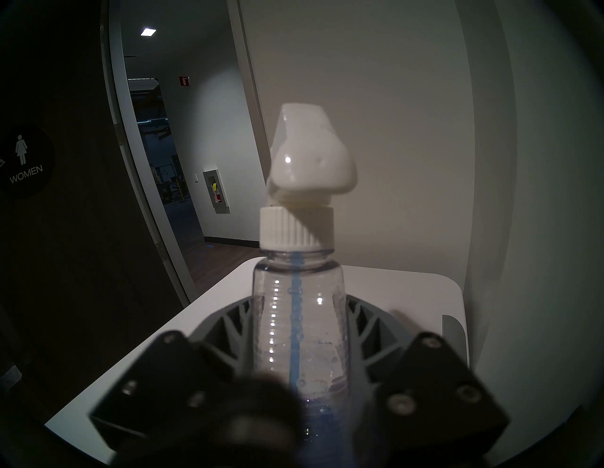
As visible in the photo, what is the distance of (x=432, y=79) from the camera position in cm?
33.1

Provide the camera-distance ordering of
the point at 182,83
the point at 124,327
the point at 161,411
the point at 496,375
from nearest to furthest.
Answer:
the point at 161,411 < the point at 496,375 < the point at 124,327 < the point at 182,83

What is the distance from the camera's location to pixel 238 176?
2.753 metres

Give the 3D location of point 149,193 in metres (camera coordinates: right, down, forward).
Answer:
(-0.808, -0.222, 1.147)

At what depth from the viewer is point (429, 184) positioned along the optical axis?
405mm

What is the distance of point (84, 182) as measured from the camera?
852mm

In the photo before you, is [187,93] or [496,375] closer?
[496,375]

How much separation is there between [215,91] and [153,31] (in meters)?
0.889

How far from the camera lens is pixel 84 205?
861 mm

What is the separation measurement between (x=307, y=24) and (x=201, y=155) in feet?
9.818

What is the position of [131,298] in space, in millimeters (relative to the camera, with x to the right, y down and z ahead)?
(-861, 324, 1058)

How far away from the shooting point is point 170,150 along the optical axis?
3.640 m

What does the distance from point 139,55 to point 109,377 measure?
3278 mm

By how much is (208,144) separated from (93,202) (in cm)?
217.0

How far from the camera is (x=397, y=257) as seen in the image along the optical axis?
0.495 meters

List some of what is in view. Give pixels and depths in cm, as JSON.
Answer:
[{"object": "white desk", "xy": [409, 287], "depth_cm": 38.8}]

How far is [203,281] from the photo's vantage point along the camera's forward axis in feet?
8.105

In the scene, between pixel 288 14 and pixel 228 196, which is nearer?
pixel 288 14
